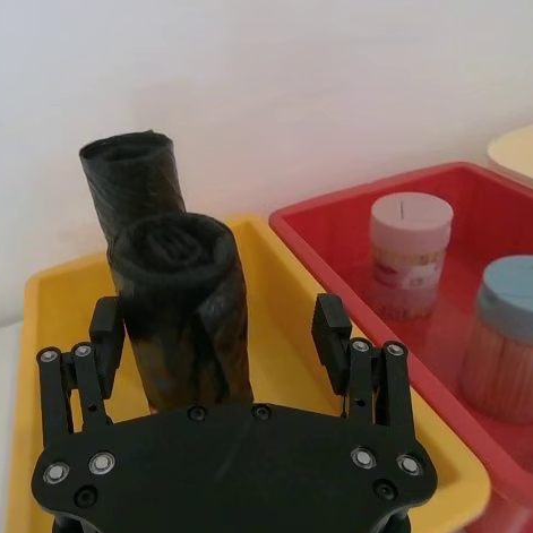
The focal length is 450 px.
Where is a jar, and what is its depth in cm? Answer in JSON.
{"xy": [513, 378], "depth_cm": 23.9}
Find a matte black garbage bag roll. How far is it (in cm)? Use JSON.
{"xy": [130, 169], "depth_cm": 21.2}
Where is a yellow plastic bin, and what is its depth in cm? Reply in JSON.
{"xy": [62, 294], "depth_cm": 34.9}
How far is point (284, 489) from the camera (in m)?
0.101
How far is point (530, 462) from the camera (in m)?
0.239
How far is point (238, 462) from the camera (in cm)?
10.8
